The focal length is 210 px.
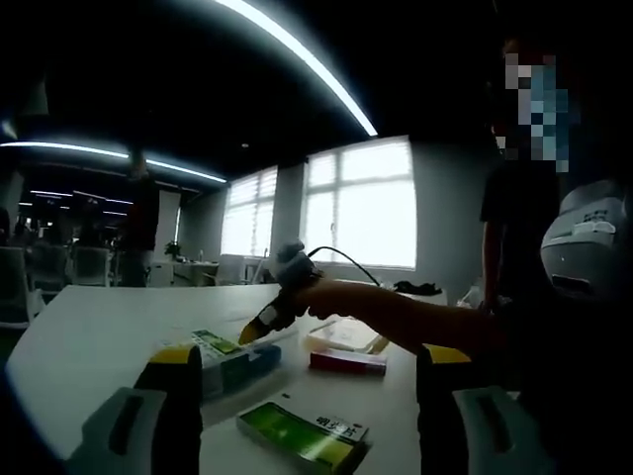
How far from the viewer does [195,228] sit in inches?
219.27

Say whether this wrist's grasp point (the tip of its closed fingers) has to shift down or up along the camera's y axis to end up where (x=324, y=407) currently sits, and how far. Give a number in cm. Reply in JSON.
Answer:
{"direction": "down", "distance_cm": 13.2}

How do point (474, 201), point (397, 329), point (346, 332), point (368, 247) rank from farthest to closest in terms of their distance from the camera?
point (368, 247), point (474, 201), point (346, 332), point (397, 329)

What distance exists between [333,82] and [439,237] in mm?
1995

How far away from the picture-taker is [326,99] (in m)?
2.24

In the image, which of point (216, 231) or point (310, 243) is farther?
point (216, 231)

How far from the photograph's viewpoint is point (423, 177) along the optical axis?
2.26m

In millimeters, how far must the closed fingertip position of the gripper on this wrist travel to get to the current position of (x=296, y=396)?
161

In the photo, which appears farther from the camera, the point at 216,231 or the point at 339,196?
the point at 216,231

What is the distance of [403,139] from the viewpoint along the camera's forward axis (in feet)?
8.00

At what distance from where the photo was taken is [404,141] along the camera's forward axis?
2.43 m

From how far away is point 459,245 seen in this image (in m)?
1.96

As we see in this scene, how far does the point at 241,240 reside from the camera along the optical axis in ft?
14.29

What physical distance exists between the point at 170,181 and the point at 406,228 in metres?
5.74

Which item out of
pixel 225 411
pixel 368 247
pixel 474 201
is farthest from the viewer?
pixel 368 247

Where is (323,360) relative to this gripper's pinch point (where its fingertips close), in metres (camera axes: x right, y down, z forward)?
(0.021, 0.156, 0.234)

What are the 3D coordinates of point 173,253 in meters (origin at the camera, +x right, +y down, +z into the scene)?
(-2.833, 0.060, 3.556)

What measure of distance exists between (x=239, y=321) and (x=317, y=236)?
267.3 centimetres

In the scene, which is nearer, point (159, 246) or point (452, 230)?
point (452, 230)

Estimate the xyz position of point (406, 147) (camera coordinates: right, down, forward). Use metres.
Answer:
(1.263, -1.400, 2.416)

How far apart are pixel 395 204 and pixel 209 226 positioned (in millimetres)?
4622

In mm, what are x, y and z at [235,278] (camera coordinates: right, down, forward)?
(-1276, 452, 3245)

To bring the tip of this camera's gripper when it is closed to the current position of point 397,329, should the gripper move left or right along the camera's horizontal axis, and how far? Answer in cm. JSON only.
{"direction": "right", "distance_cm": 11.7}

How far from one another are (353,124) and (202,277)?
11.930ft

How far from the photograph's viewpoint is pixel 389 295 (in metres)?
0.29

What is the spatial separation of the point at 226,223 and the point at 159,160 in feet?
7.53

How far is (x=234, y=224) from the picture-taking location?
458.5cm
